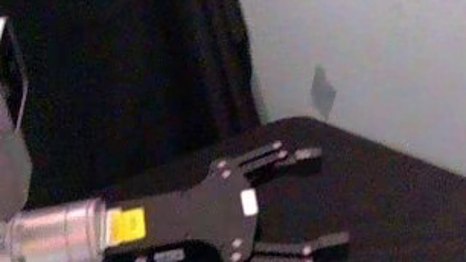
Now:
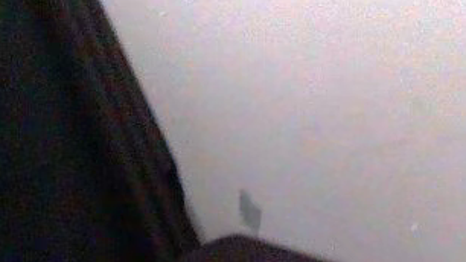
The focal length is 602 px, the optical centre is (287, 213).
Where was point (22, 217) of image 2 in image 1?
[85, 67]
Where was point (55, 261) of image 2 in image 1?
[114, 119]
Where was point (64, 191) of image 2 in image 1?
[130, 46]
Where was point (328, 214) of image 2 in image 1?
[413, 98]
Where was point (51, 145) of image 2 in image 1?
out of view
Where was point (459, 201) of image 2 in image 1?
out of view
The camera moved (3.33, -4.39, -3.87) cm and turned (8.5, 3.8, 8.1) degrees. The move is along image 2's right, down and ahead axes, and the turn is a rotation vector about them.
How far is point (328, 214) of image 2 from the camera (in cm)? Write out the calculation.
Match in image 1: (413, 98)
Lens distortion: small
Corrected for the turn = (413, 98) rotated by (-8.5, -3.8, -8.1) degrees = (359, 176)
Disparity in y = 176 - 214 = -38 px
Pixels from centre = 176 - 213 = -37 px
Depth = (focal length * move down - pixels from centre * move ahead) / disparity = (602 * (-4.39) - (-37) * (-3.87)) / (-38) = (-2642.78 - 143.19) / (-38) = -2785.97 / (-38) = 73.3 cm
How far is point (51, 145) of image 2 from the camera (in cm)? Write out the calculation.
Match in image 1: out of view, so can't triangulate
Estimated depth ~ 96.2 cm
